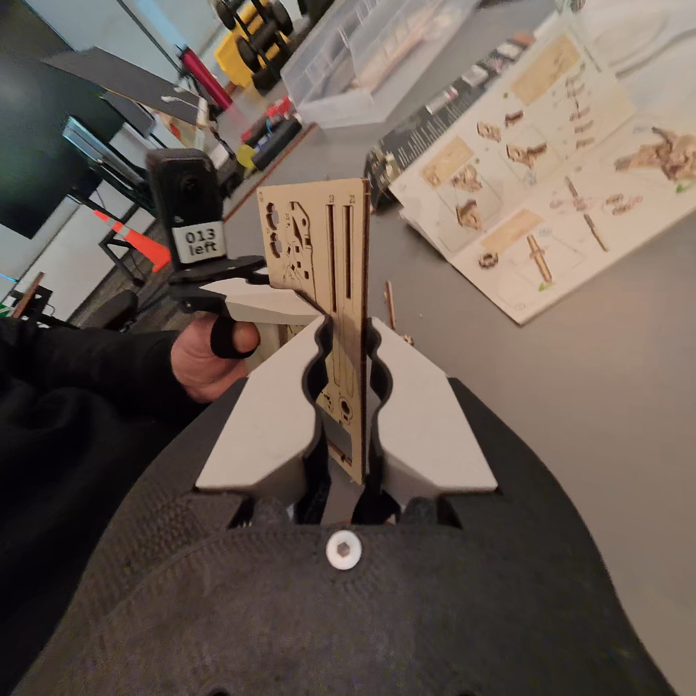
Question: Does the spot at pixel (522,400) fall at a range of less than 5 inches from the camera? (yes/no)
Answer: no

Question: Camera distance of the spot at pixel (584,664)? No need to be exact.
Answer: 4 centimeters from the camera.

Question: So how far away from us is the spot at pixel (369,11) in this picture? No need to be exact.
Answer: 53 centimeters, roughly.

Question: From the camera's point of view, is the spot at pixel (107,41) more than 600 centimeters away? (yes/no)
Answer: no

